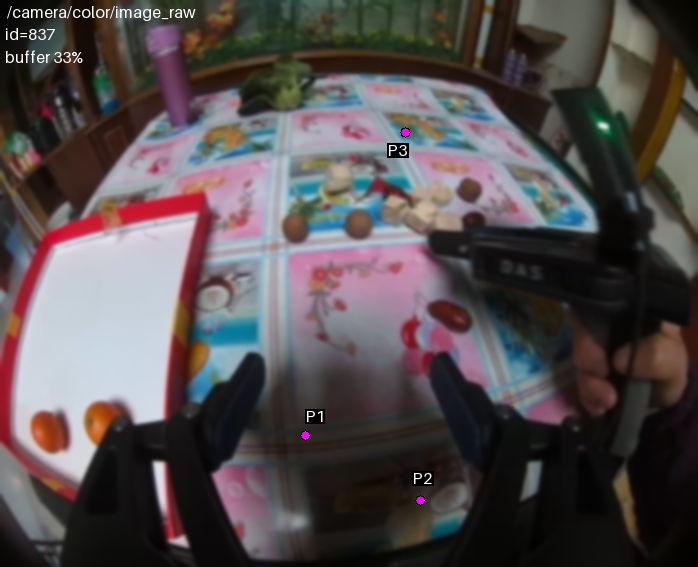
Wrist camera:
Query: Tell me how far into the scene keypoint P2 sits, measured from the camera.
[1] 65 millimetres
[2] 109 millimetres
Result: [2]
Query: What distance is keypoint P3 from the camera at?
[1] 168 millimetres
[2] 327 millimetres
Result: [2]
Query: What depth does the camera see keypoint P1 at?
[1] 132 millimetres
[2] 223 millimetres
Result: [1]
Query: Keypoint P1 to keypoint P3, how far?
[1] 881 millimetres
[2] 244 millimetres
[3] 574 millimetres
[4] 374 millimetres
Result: [4]
